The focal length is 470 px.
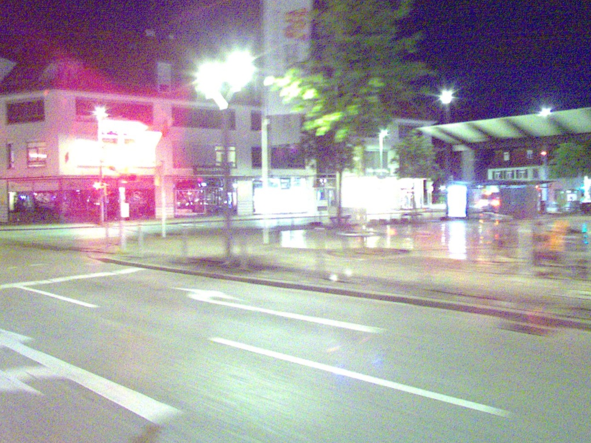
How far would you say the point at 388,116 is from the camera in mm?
10783

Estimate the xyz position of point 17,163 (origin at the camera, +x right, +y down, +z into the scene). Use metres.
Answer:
(-22.27, -4.52, 36.82)

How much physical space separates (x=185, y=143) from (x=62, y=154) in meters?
9.97

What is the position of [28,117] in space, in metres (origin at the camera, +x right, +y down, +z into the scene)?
(-21.39, -8.10, 36.63)

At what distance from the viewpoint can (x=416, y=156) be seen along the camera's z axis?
88.2ft

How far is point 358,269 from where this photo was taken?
9614 millimetres

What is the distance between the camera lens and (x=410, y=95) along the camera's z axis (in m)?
11.6

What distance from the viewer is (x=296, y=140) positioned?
21.6 m

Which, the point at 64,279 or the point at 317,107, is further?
the point at 317,107

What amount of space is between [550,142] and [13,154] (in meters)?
39.3

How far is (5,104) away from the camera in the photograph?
121 feet

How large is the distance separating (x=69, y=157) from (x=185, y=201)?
55.5ft

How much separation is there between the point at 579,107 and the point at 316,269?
17.5 ft

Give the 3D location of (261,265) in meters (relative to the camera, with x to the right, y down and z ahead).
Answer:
(-0.76, 0.96, 10.67)

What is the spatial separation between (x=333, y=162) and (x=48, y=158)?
23977mm

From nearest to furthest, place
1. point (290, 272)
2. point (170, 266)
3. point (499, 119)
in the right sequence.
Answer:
point (499, 119) < point (290, 272) < point (170, 266)

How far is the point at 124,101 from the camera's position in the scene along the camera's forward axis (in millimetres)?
37932

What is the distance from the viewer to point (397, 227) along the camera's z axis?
25.9 metres

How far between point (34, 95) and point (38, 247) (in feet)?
71.0

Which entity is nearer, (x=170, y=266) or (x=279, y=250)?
(x=170, y=266)

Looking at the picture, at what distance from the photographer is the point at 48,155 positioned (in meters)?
35.8

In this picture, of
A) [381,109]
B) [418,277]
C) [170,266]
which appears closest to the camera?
[418,277]

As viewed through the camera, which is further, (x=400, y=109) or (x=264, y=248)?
(x=264, y=248)
